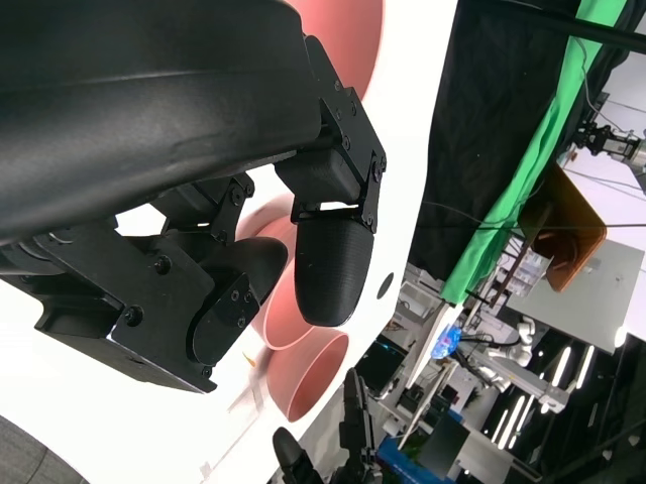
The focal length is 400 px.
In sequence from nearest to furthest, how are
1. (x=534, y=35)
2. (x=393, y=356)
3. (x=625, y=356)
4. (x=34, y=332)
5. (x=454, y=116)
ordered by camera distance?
(x=34, y=332) → (x=534, y=35) → (x=454, y=116) → (x=393, y=356) → (x=625, y=356)

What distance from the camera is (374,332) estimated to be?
2.891 ft

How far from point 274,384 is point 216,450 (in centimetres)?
10.6

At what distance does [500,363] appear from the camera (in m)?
2.93

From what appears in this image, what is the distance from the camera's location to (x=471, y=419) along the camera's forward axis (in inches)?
173.61

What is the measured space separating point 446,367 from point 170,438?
3.91 m

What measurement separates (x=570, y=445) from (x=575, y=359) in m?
0.88

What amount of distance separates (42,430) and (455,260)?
1.04 metres

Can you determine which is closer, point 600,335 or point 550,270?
point 550,270

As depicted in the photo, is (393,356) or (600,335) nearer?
(600,335)

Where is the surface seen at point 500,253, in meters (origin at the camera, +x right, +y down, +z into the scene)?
(0.522, 0.034, 1.213)

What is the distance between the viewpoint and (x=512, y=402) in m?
4.31

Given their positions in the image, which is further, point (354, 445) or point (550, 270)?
point (550, 270)

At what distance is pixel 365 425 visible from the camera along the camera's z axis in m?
0.39

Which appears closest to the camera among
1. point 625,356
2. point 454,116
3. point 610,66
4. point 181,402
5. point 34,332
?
point 34,332

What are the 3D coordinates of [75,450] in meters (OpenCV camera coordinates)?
(-0.171, 0.141, 0.268)

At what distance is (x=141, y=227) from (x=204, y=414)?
0.25 metres

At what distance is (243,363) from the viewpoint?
423 millimetres

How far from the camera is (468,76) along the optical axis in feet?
2.62

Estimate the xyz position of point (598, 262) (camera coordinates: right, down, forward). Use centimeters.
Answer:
(107.0, 8.1, 157.4)

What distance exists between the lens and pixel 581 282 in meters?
1.52

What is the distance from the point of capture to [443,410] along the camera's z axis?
396.9cm

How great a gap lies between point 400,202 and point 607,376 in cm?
478.1
